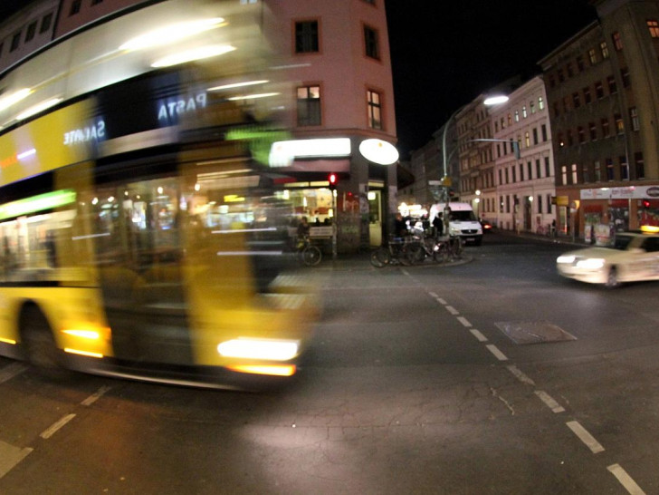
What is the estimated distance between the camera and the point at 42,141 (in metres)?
5.90

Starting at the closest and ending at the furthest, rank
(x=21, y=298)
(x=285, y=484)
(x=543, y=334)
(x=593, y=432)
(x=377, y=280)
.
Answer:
1. (x=285, y=484)
2. (x=593, y=432)
3. (x=21, y=298)
4. (x=543, y=334)
5. (x=377, y=280)

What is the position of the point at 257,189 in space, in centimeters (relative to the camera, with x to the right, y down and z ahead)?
(-71, -57, 503)

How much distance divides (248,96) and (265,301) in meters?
1.98

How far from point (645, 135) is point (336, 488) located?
1519 inches

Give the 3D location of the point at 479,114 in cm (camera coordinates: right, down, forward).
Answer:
(1981, -1753, 6700)

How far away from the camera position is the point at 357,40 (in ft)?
80.4

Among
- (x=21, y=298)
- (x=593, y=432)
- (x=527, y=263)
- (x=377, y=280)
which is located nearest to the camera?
(x=593, y=432)

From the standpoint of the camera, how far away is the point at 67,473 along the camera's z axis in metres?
3.99

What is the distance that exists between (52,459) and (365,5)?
25.4 metres

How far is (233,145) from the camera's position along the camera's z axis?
470cm

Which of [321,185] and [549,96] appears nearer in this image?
[321,185]

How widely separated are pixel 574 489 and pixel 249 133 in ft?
13.0

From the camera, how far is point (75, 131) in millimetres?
5480

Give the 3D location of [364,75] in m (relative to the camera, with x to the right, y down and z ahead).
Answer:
(1.71, -8.41, 24.86)

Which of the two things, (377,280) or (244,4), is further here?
(377,280)

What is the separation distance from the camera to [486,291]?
12.9 m

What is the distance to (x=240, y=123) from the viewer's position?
15.6 feet

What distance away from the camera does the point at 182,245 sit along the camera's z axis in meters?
4.71

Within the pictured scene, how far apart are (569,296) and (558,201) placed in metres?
29.4

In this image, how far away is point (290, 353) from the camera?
4.77 meters

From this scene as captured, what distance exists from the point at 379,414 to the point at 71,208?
3.94 meters

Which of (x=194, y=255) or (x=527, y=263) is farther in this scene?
(x=527, y=263)
